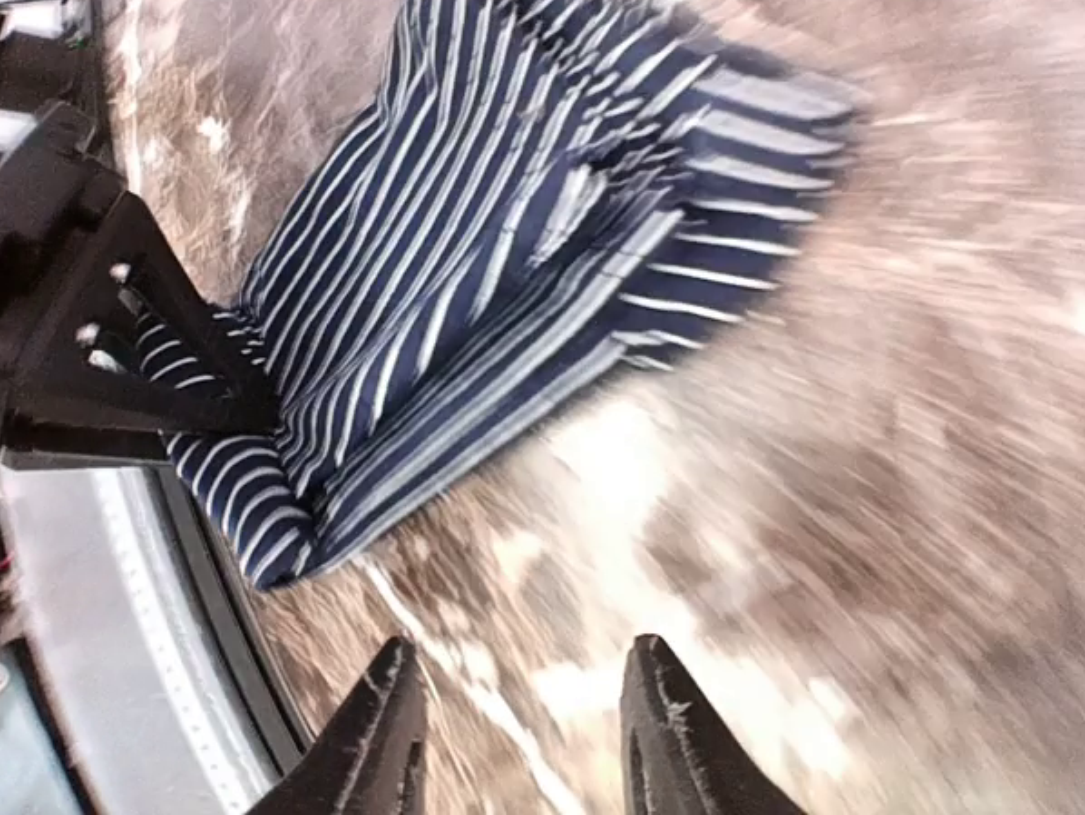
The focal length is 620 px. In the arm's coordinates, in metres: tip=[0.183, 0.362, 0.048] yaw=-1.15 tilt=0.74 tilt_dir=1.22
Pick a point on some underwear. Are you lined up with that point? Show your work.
Underwear: at (519, 235)
Spot straight below the gripper: (626, 623)
Gap right in the picture ≈ -0.018 m
Gap up in the picture ≈ 0.084 m
Picture right, in the arm's axes = (cos(yaw), sin(yaw)) = (cos(-1.15), sin(-1.15)) = (0.408, -0.913)
Picture up, in the arm's axes = (-sin(yaw), cos(yaw)) = (0.913, 0.408)
Move = gap right × picture right + gap up × picture up = -0.018 × (0.408, -0.913) + 0.084 × (0.913, 0.408) = (0.069, 0.051) m
Goal = tip + move = (0.183, 0.362) + (0.069, 0.051) = (0.252, 0.413) m
Distance to move = √(0.069² + 0.051²) = 0.086 m
Lined up (within 0.02 m)? 0.086 ≥ 0.02, so no
